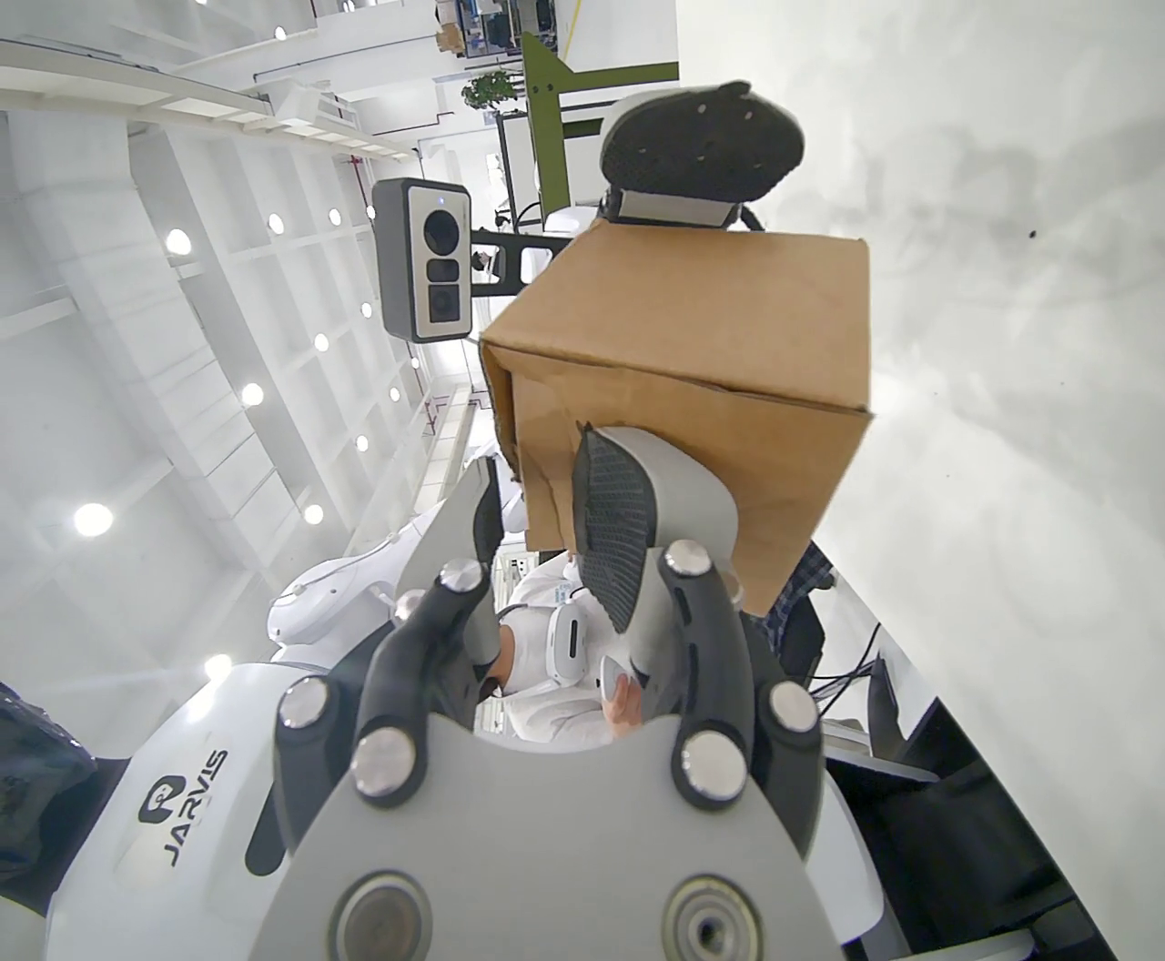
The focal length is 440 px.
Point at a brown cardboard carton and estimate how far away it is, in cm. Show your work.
Pixel: (725, 345)
Endpoints: (494, 404), (863, 429)
Apparent size = √((863 − 494)² + (429 − 404)²) = 370 px
Actual size ≈ 9.2 cm
Depth = focal length × actual size / apparent size = 440 × 9.2 / 370 = 10.9 cm
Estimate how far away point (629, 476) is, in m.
0.099
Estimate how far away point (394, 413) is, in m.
6.413
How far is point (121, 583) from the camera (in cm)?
310.3
